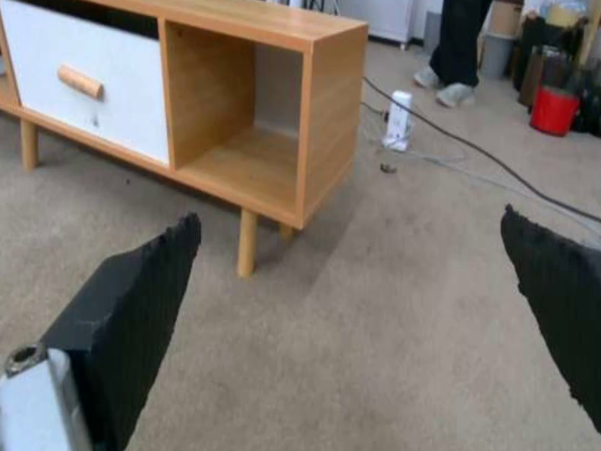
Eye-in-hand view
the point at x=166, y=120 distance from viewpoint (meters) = 0.732
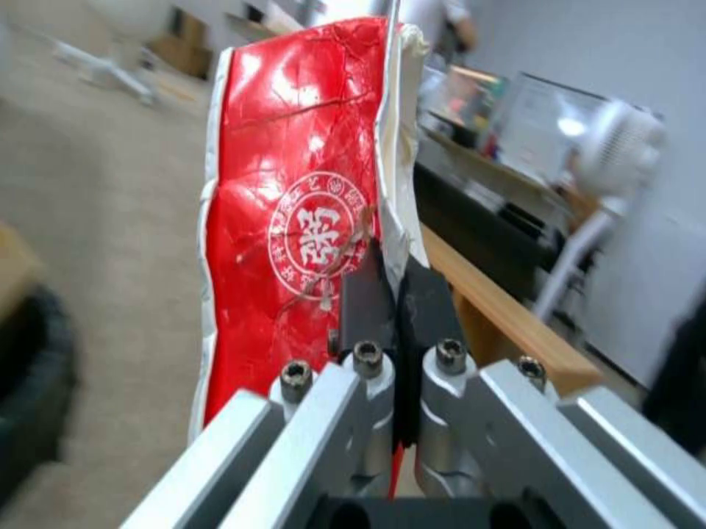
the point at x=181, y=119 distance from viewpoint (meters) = 2.857
